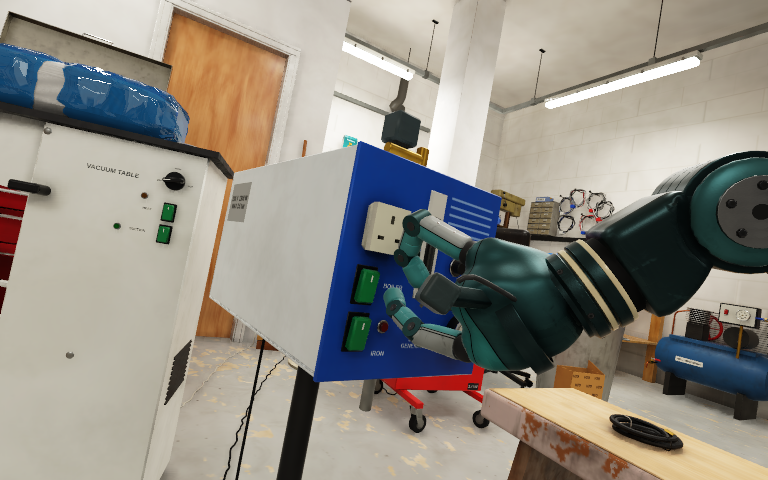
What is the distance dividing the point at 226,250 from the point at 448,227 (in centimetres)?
52.8

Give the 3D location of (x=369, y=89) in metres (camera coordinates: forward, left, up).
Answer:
(5.319, 0.197, 2.047)

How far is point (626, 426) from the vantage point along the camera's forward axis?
0.619 metres

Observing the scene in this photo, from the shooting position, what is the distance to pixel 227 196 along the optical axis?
8.602 feet

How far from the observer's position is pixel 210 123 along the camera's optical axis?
2.552m

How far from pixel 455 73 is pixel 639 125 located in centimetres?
235.9

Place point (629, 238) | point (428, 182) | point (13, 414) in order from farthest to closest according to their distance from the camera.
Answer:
point (13, 414) > point (428, 182) > point (629, 238)

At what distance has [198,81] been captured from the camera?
250.7 centimetres

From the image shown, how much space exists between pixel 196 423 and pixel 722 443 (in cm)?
294.9

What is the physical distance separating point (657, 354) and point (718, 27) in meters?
3.271

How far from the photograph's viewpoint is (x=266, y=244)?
1.839ft

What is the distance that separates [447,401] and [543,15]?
159.94 inches

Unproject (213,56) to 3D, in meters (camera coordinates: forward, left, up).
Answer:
(2.543, 1.109, 1.193)

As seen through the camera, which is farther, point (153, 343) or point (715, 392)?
point (715, 392)

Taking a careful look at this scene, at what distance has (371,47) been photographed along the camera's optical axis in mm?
4180

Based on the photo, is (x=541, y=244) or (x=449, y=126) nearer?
(x=449, y=126)

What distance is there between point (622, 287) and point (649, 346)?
4.661 metres

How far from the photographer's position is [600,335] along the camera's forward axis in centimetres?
23.7

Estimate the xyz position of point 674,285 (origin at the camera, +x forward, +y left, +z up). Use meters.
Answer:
(0.215, -0.159, -0.025)

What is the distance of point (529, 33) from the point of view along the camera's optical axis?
14.765 ft

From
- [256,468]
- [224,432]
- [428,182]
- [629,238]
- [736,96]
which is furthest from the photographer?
[736,96]

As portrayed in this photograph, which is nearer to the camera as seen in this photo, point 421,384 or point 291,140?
point 421,384

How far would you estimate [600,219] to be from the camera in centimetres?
457.8
